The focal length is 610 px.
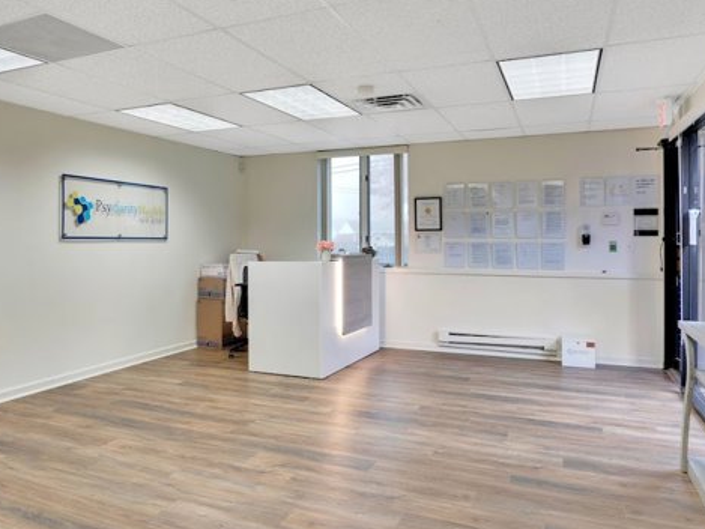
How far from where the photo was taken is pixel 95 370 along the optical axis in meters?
5.46

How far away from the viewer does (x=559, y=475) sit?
136 inches

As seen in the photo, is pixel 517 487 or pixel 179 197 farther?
pixel 179 197

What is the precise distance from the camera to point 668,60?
13.6 ft

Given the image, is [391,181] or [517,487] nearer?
[517,487]

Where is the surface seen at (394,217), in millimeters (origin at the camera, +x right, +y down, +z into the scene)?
(468, -559, 7366)

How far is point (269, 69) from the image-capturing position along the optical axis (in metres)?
3.97

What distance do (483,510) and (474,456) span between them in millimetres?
723

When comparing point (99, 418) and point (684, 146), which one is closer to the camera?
point (99, 418)

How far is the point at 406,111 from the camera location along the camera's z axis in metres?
5.38

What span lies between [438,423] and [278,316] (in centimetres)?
203

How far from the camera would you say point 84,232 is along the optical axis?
5301 millimetres

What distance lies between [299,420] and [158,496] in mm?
1488

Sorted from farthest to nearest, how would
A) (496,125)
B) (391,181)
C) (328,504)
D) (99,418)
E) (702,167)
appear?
(391,181) > (496,125) > (702,167) > (99,418) > (328,504)

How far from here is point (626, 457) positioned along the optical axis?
3774 millimetres

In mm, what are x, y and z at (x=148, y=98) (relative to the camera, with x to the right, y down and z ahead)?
(-1580, -1286, 4562)

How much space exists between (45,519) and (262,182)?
5.74 m

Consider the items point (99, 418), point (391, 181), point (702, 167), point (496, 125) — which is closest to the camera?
point (99, 418)

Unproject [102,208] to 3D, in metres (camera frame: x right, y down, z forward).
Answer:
(-2.36, -0.54, 5.53)

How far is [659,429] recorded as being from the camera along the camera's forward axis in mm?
4353

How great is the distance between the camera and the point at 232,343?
7.11 m

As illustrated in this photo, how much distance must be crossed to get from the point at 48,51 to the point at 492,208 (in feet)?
15.9

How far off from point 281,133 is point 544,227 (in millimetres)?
2935
